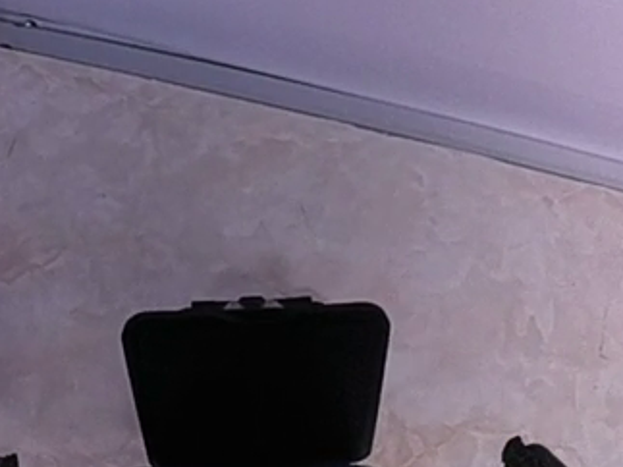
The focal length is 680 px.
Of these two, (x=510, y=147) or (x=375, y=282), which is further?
(x=510, y=147)

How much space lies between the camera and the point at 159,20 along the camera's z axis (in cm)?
37.0

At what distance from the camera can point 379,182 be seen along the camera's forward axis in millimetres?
333

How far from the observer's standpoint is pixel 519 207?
331 mm

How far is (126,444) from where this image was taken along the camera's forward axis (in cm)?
26.3

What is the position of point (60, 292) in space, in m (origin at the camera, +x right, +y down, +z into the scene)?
(-0.112, 0.028, 0.292)

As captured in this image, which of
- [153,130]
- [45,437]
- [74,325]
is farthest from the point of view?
[153,130]

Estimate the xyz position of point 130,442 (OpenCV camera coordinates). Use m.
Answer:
(-0.072, 0.087, 0.264)

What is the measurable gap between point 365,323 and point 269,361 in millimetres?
26

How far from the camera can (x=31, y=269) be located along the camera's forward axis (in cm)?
29.7

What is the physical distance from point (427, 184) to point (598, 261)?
3.75 inches

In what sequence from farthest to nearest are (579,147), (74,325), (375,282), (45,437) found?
(579,147)
(375,282)
(74,325)
(45,437)

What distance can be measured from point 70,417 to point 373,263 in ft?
0.491

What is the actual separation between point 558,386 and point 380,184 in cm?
12.9

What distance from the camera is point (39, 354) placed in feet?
0.913

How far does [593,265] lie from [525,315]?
4.8 cm

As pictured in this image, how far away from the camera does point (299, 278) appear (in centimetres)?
30.6

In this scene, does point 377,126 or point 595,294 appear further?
point 377,126

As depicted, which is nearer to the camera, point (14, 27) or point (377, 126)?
point (377, 126)

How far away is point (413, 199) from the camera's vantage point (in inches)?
12.97

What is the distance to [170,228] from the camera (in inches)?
12.31

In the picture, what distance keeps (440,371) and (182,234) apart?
0.432ft

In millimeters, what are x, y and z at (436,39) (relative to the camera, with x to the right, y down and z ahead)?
(64, -96, 331)
